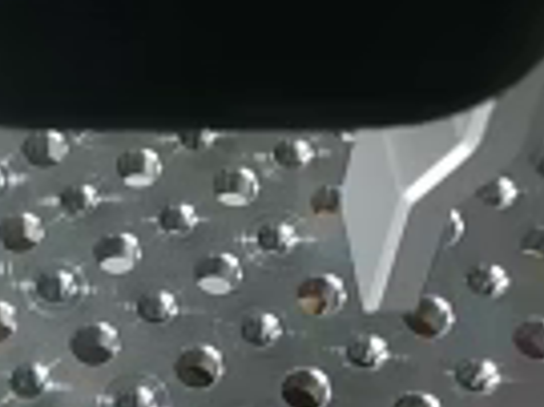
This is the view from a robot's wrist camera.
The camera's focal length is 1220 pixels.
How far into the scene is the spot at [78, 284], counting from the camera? 0.235 m
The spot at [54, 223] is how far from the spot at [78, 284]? 0.014 m
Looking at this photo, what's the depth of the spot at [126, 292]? 0.235 m
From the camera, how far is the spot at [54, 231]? 0.240 m
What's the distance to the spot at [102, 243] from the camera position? 0.240 m
